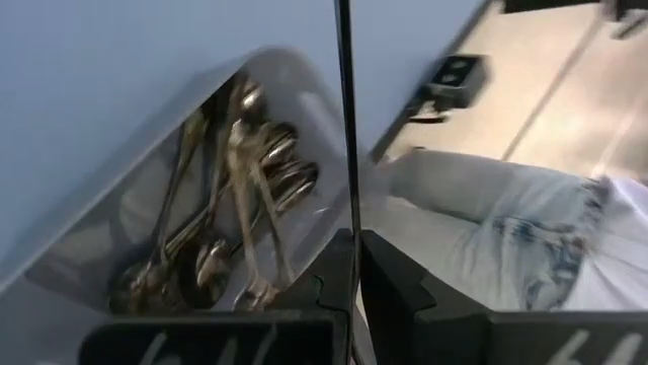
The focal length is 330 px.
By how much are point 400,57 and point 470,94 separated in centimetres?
7.5

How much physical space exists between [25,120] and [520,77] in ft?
8.017

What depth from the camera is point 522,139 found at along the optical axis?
90.29 inches

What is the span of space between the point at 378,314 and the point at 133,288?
210 millimetres

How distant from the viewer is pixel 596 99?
112.35 inches

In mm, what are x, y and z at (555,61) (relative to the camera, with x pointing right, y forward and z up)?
(1593, 2260, 868)

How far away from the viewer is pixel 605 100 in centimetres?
294.8

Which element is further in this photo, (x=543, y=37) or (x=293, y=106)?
(x=543, y=37)

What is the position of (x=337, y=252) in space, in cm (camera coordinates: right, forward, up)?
(0.3, 8.5, -1.7)

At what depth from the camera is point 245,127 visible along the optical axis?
0.239m

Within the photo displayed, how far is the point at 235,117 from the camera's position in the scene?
9.13 inches

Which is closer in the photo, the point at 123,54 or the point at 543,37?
the point at 123,54

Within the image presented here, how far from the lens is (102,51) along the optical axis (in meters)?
0.182

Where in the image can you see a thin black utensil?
(350, 132)

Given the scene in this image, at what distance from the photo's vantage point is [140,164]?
0.207 metres

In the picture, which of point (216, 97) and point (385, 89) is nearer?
point (216, 97)

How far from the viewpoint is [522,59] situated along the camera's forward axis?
2.021 m

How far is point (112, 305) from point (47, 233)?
0.065m
